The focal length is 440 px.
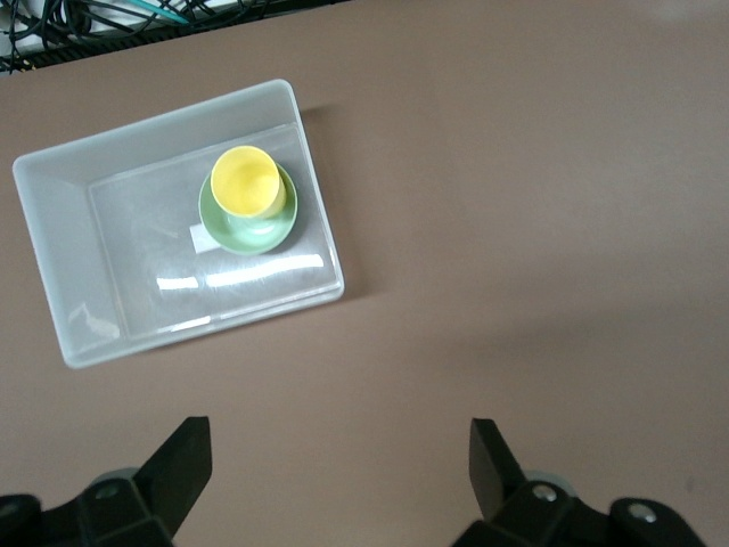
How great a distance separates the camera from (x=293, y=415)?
566 millimetres

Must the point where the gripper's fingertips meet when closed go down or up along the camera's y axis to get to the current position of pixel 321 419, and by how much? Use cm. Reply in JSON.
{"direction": "down", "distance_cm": 11.9}

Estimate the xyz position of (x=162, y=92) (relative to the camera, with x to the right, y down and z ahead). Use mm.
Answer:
(-268, -241, 570)

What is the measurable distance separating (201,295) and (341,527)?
34.9 cm

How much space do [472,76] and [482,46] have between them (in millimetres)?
41

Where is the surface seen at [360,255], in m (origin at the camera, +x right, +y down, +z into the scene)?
(-0.010, -0.029, 0.561)

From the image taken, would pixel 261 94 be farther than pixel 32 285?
No

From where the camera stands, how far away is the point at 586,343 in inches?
21.65

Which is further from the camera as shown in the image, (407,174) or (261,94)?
(407,174)

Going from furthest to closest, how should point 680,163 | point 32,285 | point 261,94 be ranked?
point 32,285 > point 680,163 > point 261,94

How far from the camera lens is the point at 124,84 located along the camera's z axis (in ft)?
1.88

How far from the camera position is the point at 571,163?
548mm

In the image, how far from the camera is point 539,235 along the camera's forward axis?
55.1 cm

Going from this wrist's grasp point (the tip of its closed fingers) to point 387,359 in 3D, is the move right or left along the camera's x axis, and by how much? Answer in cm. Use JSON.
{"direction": "right", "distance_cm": 3.5}

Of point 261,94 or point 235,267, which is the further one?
point 235,267

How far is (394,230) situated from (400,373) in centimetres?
18.0

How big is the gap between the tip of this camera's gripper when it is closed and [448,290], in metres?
0.41

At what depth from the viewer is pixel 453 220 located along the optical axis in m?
0.56

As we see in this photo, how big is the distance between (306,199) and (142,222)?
21.8cm

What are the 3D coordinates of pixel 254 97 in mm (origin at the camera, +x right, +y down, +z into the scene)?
(-123, -196, 477)

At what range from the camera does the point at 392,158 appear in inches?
21.96

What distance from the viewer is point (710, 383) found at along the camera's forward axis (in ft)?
1.78

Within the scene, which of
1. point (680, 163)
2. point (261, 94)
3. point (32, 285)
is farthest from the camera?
point (32, 285)

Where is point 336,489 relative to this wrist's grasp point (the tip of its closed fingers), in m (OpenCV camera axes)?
(-0.030, 0.209, 0.401)

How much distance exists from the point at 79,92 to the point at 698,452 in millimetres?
916

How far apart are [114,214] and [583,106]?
24.26 inches

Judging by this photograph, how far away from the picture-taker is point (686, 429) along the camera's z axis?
0.55m
